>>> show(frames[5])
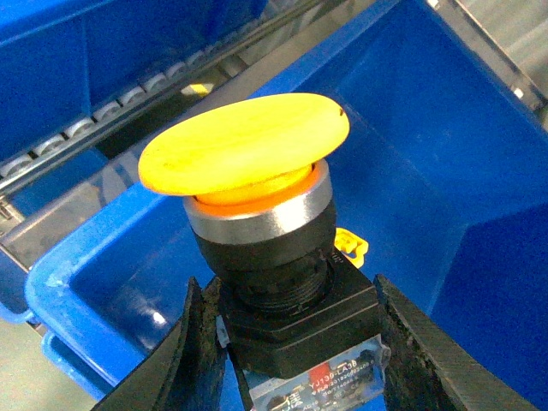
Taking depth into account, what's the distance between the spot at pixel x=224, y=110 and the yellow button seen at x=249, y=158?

Straight line: 0.032 m.

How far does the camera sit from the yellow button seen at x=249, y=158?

The camera is 0.062 m from the yellow button seen at x=249, y=158.

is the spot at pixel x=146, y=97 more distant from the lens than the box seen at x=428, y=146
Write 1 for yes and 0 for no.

0

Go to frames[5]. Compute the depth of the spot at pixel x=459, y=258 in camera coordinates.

0.501 m.

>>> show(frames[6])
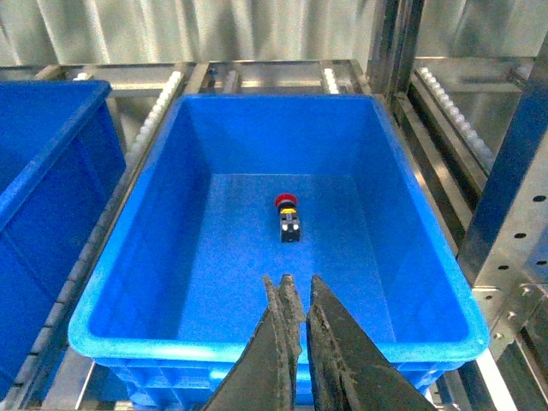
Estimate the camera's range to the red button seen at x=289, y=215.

It's 0.565 m away.

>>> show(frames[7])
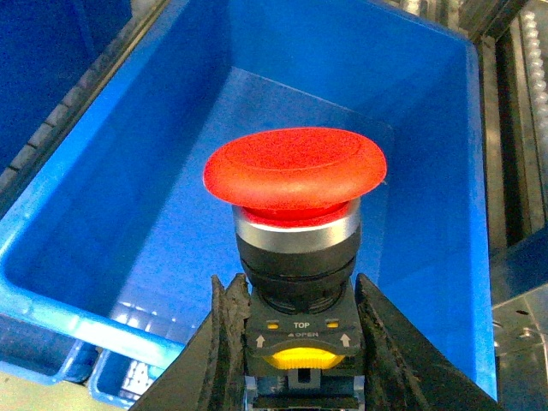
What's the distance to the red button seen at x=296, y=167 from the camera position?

Somewhere near 0.069 m.

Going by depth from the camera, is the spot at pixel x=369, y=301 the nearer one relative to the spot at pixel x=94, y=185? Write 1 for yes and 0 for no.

1

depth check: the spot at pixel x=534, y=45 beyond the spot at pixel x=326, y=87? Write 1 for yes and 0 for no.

1

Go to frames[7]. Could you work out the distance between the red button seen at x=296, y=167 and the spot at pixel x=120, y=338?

Estimated: 0.178 m.

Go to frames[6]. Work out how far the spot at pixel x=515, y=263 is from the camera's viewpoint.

Approximately 0.400 m.

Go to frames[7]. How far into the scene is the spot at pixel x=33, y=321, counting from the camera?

Close to 0.190 m.

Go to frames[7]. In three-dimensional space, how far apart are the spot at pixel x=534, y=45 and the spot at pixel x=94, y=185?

It comes to 0.942 m.

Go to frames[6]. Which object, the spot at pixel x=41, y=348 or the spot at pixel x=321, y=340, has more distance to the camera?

It's the spot at pixel x=41, y=348.

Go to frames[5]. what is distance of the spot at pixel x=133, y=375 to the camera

Its depth is about 0.065 m.

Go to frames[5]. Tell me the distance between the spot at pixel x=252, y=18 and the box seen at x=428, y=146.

Somewhere around 0.336 m.

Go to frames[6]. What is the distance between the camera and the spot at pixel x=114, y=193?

It's about 0.613 m away.

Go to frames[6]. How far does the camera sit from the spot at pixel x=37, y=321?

Looks like 0.427 m.

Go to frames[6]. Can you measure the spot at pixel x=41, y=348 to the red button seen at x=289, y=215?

Close to 0.381 m.

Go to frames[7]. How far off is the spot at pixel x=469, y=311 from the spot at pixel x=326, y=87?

approx 0.404 m

